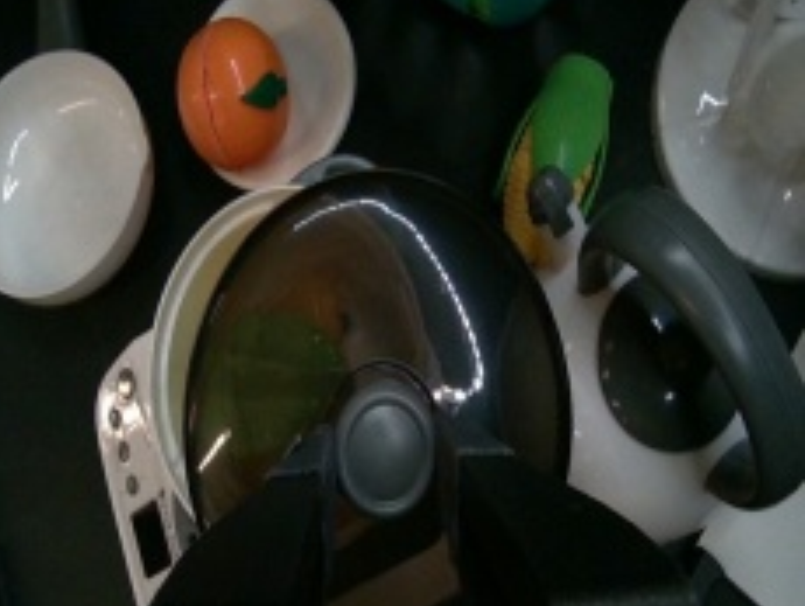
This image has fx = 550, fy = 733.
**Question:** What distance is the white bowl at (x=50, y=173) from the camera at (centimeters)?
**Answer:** 32.4

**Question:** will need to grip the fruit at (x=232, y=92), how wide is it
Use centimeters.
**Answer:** 5.3

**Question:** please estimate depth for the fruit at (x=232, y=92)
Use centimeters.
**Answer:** 25.5

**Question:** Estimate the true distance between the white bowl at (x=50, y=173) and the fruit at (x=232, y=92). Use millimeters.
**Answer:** 142

